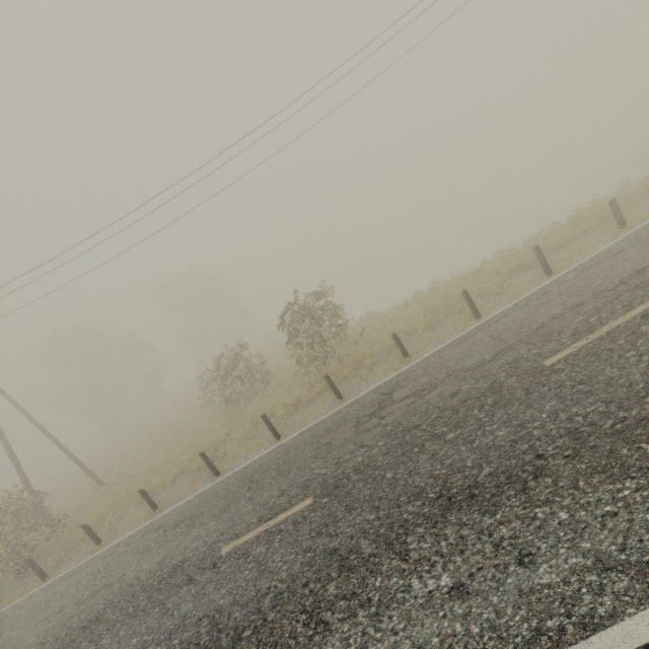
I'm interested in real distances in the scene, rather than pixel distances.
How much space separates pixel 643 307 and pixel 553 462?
385cm

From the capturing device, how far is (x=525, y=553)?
11.7ft

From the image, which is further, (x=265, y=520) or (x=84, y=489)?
(x=84, y=489)

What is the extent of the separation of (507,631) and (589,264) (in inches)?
361

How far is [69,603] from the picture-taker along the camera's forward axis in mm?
8516

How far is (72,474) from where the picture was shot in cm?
3164

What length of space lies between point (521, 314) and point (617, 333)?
276 cm

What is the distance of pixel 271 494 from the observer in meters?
7.58

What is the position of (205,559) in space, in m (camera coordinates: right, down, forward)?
(-2.49, 4.90, 6.77)

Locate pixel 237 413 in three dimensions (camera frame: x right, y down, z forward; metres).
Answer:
(-4.30, 4.40, 16.09)

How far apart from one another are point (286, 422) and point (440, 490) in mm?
7828

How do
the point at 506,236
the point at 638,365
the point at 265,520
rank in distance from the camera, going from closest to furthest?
the point at 638,365 < the point at 265,520 < the point at 506,236

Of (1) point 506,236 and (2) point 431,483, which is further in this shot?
(1) point 506,236

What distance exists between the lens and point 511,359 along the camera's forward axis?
684 cm

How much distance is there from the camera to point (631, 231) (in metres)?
9.23

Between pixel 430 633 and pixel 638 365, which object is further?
pixel 638 365

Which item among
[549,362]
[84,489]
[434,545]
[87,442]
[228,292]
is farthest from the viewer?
[87,442]

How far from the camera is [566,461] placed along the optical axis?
421 centimetres

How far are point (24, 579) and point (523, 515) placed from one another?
19.1 metres
